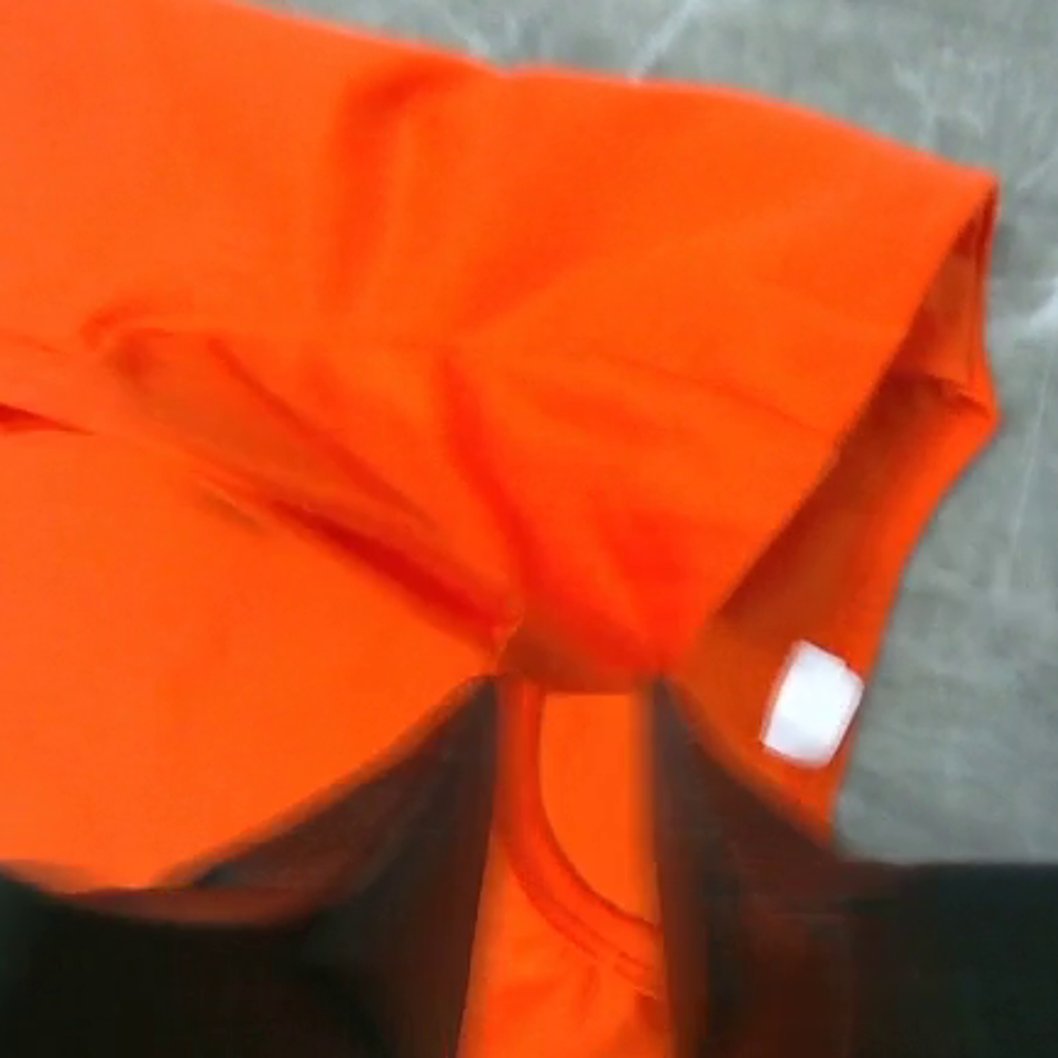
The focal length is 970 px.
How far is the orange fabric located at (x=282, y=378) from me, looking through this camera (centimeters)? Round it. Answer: It's roughly 24 centimeters from the lens.
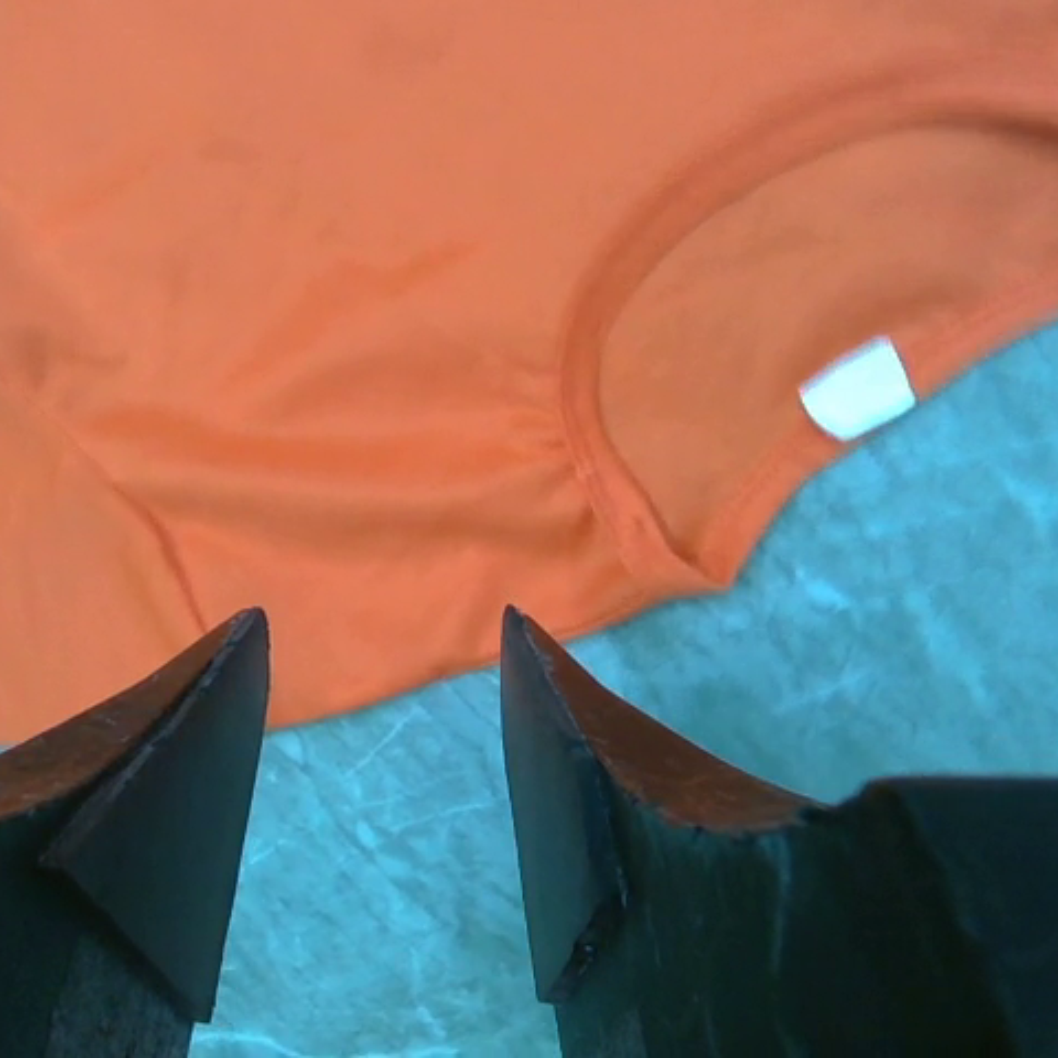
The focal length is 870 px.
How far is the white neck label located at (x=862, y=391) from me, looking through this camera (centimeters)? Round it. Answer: It's roughly 23 centimeters from the lens.
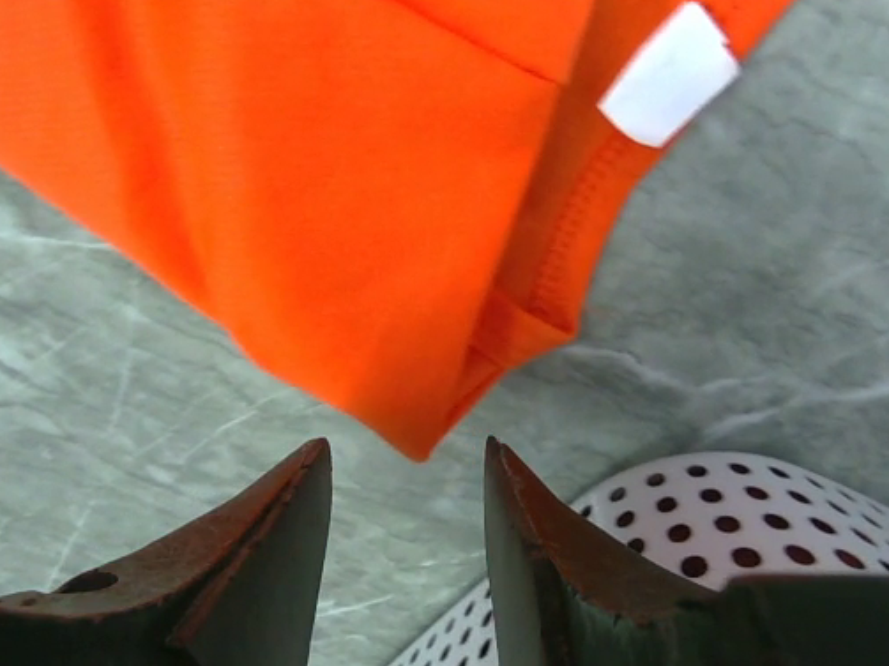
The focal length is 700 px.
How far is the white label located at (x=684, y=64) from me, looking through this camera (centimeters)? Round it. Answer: It's roughly 14 centimeters from the lens.
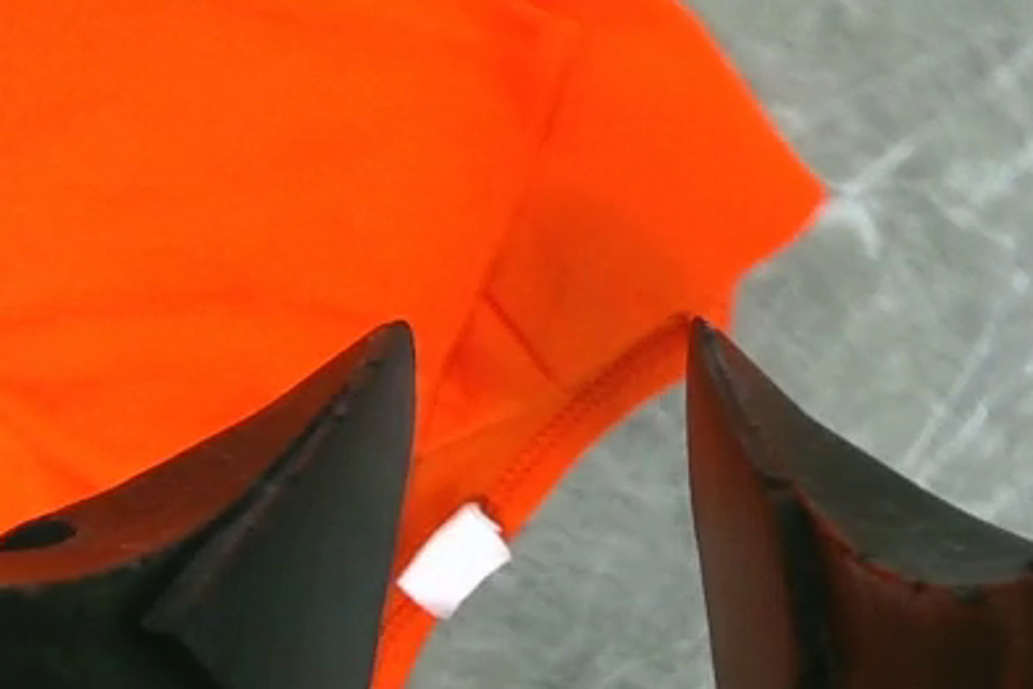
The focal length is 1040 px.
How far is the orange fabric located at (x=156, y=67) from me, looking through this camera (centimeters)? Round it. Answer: It's roughly 19 centimeters from the lens.
